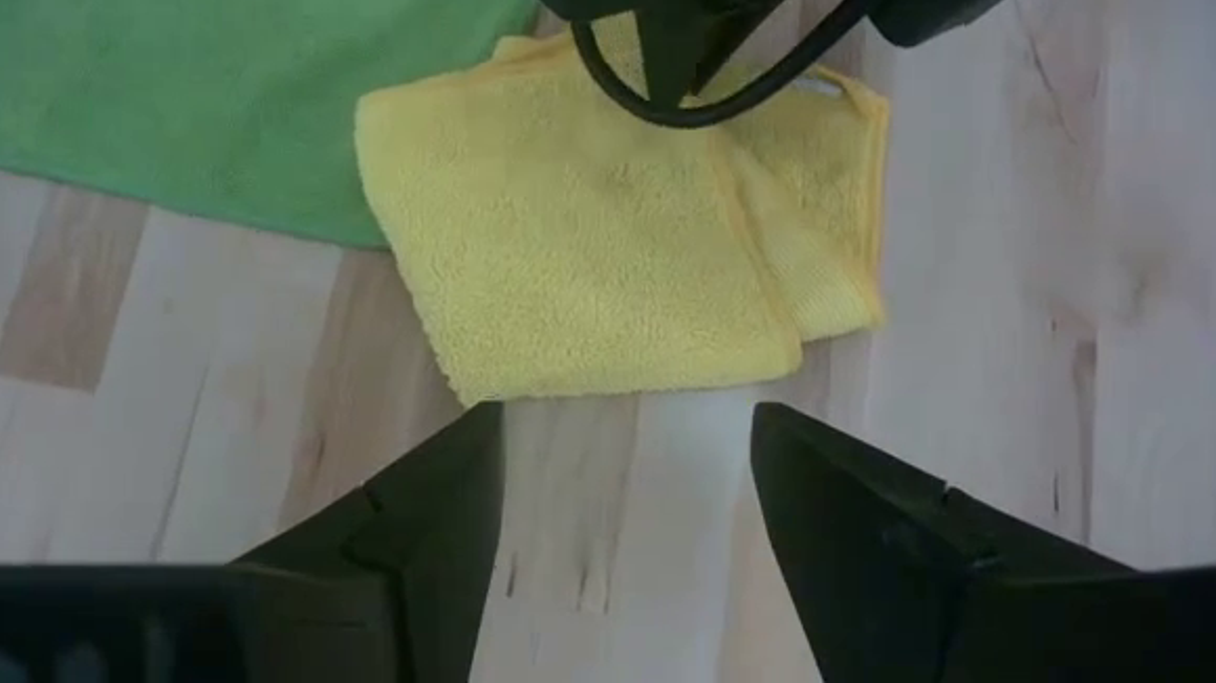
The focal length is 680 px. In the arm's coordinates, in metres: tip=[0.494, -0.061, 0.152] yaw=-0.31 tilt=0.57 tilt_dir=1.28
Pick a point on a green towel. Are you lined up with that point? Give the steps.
Green towel: pixel (139, 63)
Where the gripper would land: (599, 442)
Gap right in the picture ≈ -0.201 m
Gap up in the picture ≈ 0.163 m
Picture right, in the arm's axes = (cos(yaw), sin(yaw)) = (cos(-0.31), sin(-0.31)) = (0.952, -0.305)
Picture up, in the arm's axes = (-sin(yaw), cos(yaw)) = (0.305, 0.952)
Move = gap right * picture right + gap up * picture up = -0.201 * (0.952, -0.305) + 0.163 * (0.305, 0.952) = (-0.142, 0.216) m
New position = tip + move = (0.494, -0.061) + (-0.142, 0.216) = (0.352, 0.155) m
Length of the move = sqrt((-0.142)^2 + 0.216^2) = 0.258 m
Lined up (within 0.02 m)? 0.258 >= 0.02, so no
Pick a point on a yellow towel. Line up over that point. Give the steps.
Yellow towel: pixel (634, 254)
Where the gripper would land: (599, 442)
Gap right in the picture ≈ 0.014 m
Gap up in the picture ≈ 0.074 m
Picture right, in the arm's axes = (cos(yaw), sin(yaw)) = (cos(-0.31), sin(-0.31)) = (0.952, -0.305)
Picture up, in the arm's axes = (-sin(yaw), cos(yaw)) = (0.305, 0.952)
Move = gap right * picture right + gap up * picture up = 0.014 * (0.952, -0.305) + 0.074 * (0.305, 0.952) = (0.036, 0.066) m
New position = tip + move = (0.494, -0.061) + (0.036, 0.066) = (0.530, 0.005) m
Length of the move = sqrt(0.036^2 + 0.066^2) = 0.075 m
Lined up already (within 0.02 m)? 0.075 >= 0.02, so no
